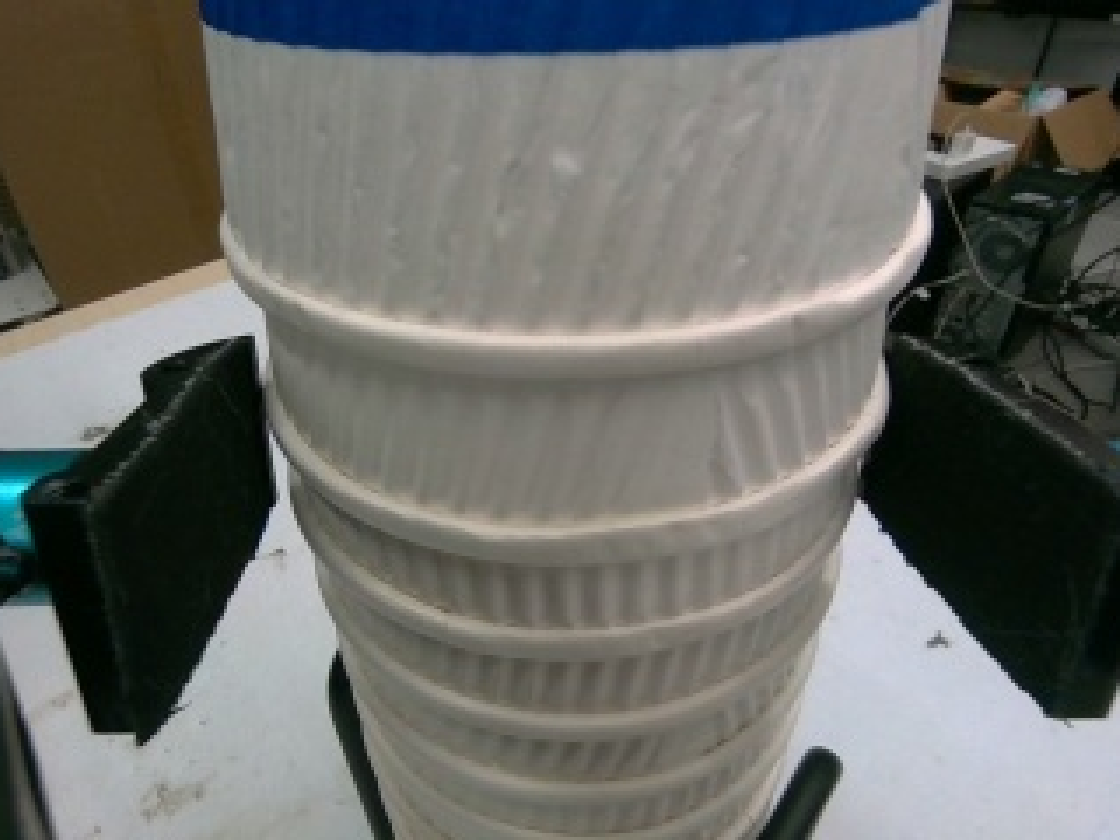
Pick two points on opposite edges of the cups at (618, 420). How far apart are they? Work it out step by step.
True span ≈ 6.1 cm
Edge pixels: (271, 420), (880, 420)
Span in pixels = 880 - 271 = 609 px
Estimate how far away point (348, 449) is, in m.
0.068
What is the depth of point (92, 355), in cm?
51.2
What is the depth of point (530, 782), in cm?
8.6
